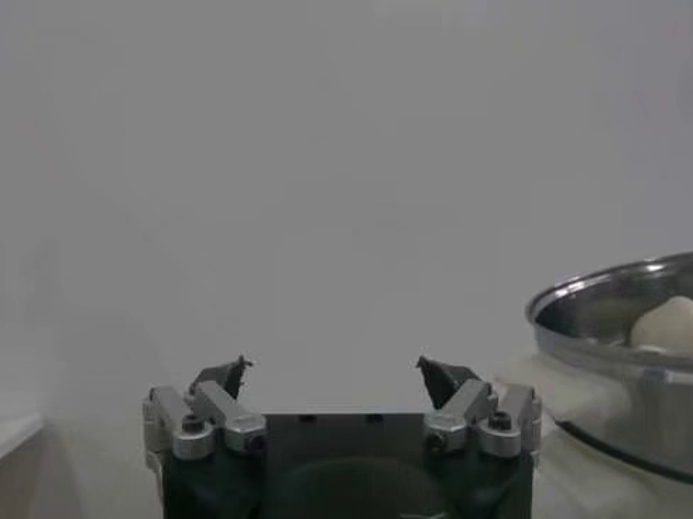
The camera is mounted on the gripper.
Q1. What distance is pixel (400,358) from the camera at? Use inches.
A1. The scene depth at pixel (400,358) is 26.1 inches.

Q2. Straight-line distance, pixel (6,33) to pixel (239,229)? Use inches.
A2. The segment joining pixel (6,33) and pixel (239,229) has a length of 15.2 inches.

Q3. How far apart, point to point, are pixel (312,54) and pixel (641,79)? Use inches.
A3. The distance of pixel (312,54) from pixel (641,79) is about 16.7 inches.

